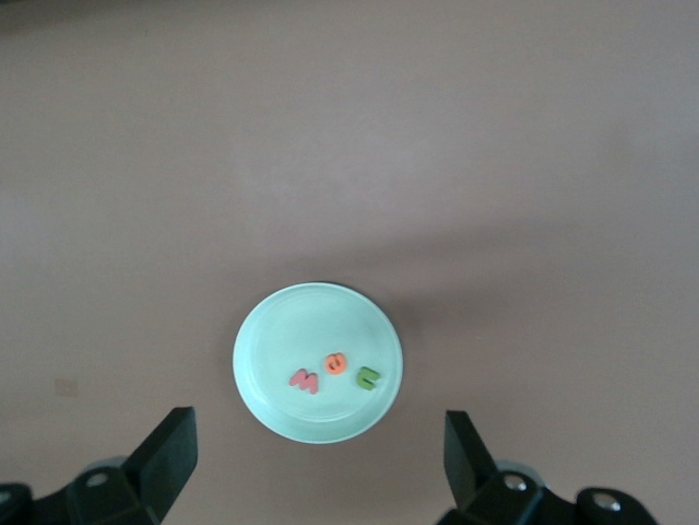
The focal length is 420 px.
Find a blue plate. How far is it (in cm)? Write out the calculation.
Position in the image: (311, 394)
Endpoints: (242, 325), (393, 401)
Size in pixels = sqrt((393 - 242)**2 + (401 - 325)**2) = 169 px
Actual size ~ 19.9 cm
Depth = focal length * actual size / size in pixels = 420 * 19.9 / 169 = 49.5 cm
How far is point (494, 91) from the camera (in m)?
0.470
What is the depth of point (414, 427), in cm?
52.9
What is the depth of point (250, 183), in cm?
49.4
